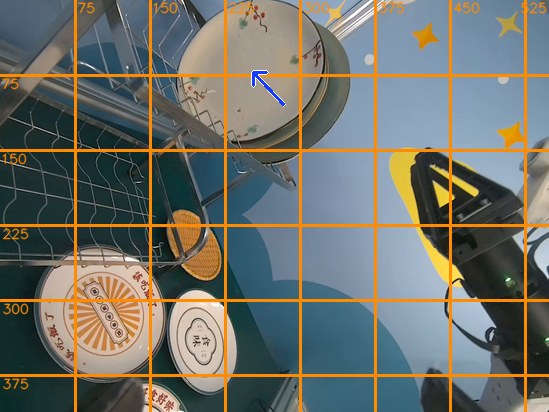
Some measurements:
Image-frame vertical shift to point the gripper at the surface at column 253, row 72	up
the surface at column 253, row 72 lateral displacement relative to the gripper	3.4 centimetres left
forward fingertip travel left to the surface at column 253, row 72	33.9 centimetres
